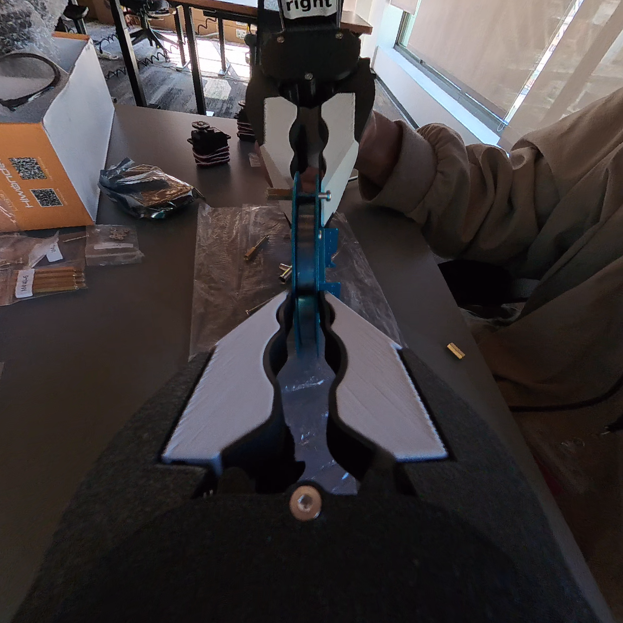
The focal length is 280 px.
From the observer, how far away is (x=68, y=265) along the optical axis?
0.244 metres

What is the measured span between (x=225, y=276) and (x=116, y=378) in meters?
0.119

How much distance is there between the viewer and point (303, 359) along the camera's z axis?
217 millimetres

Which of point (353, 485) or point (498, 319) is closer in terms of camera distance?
point (353, 485)

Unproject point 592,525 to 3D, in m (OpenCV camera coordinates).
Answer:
(0.254, 0.194, 0.250)

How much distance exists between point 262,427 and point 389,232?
32.8 cm

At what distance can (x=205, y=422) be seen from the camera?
0.070 meters

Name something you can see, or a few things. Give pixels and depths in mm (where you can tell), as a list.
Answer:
- clear hardware bags (113, 245)
- orange box (20, 180): 231 mm
- worktop (82, 348): 199 mm
- brass-standoff bag (46, 284): 224 mm

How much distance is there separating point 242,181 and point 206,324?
0.237 m

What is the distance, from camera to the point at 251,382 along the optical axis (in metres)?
0.081

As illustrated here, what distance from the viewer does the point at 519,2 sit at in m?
1.947

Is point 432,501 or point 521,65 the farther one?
point 521,65

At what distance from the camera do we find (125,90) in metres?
2.573

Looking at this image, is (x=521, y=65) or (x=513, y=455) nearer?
(x=513, y=455)

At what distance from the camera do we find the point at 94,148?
32.5 cm

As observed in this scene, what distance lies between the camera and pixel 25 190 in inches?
9.35

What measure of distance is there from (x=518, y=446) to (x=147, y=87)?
3.756 metres

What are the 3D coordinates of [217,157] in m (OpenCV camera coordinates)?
(-0.125, -0.205, 0.385)
